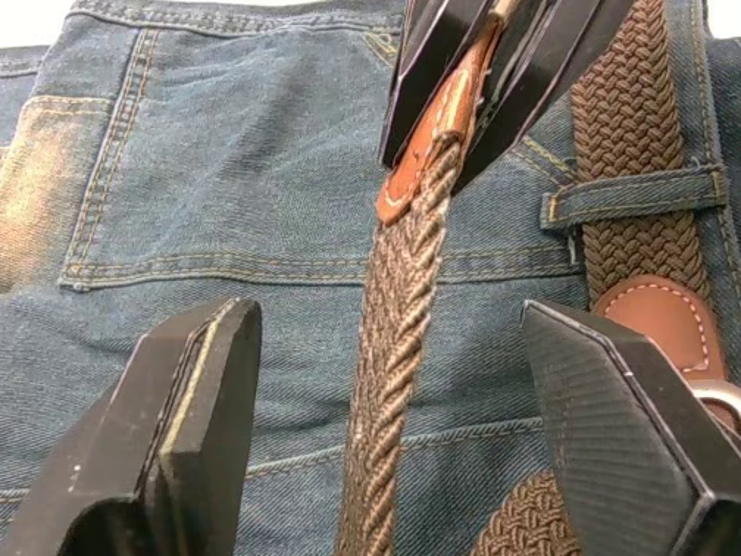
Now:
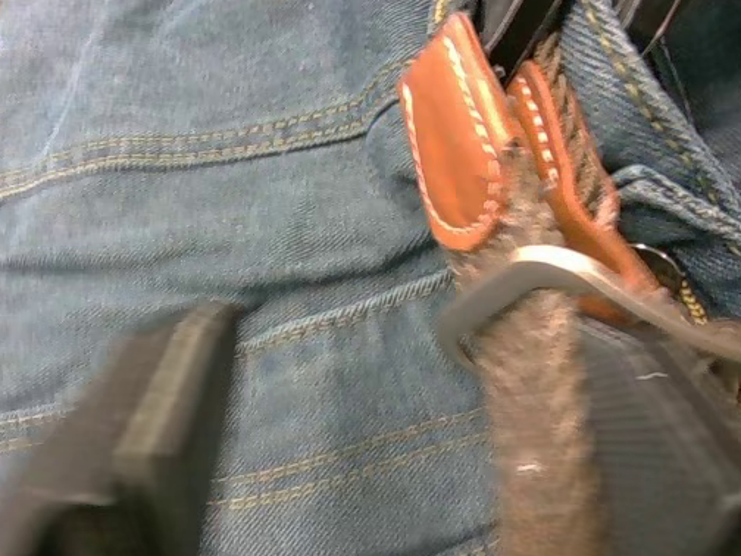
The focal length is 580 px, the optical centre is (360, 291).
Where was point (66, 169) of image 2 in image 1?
[170, 273]
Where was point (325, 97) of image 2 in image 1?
hidden
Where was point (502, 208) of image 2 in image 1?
moved
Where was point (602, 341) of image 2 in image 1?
moved
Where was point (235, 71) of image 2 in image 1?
[331, 214]
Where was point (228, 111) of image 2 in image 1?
[321, 245]
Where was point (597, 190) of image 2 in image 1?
moved
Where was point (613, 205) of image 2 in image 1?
moved
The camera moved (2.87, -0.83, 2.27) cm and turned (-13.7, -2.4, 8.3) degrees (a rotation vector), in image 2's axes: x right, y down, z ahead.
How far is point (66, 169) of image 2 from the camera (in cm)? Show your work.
In image 1: (170, 273)
Lens distortion: small
Corrected for the turn = (170, 273) rotated by (13.7, 2.4, -8.3) degrees = (180, 159)
Parallax in x = 180 - 66 = 114 px
Pixels from centre = 180 - 360 = -180 px
Depth = (focal length · move right - pixels from centre · move ahead) / parallax = (580 · 2.87 - (-180) · 2.27) / 114 = (1664.6 - (-408.6)) / 114 = 2073.2 / 114 = 18.2 cm
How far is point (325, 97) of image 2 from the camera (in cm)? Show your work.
In image 1: hidden, so can't triangulate
Estimated depth ≈ 16.7 cm
